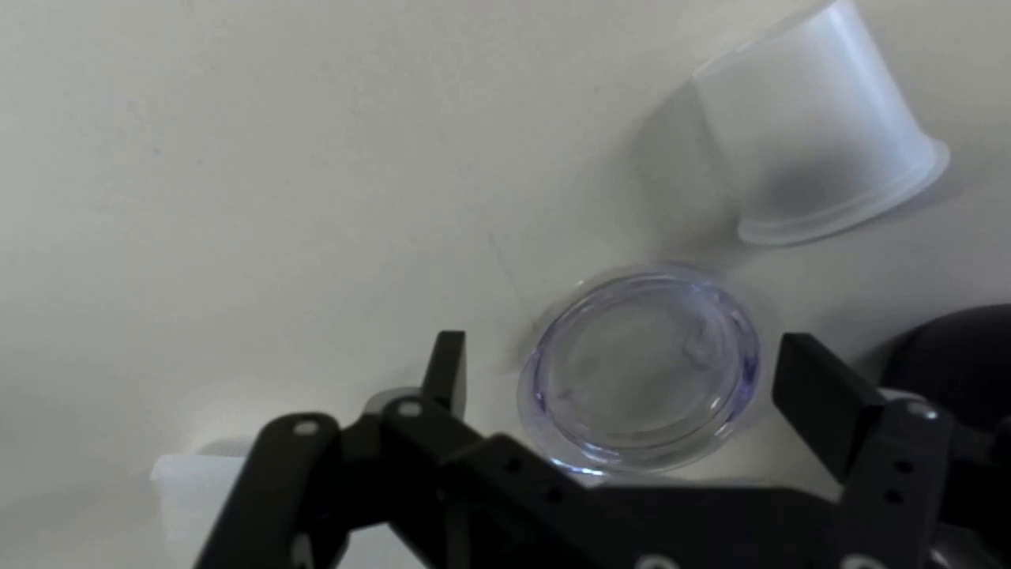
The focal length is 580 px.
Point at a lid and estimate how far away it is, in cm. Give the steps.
Location: (640, 372)
Opposite edges: (523, 373), (757, 363)
Apparent size = sqrt((757 - 523)^2 + (373 - 363)^2) = 234 px
Physical size: about 8.2 cm
Distance from the camera = focal length * physical size / apparent size = 580 * 8.2 / 234 = 20.3 cm
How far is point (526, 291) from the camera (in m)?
0.188
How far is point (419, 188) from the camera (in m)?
0.172
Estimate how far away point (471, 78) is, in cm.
15.9
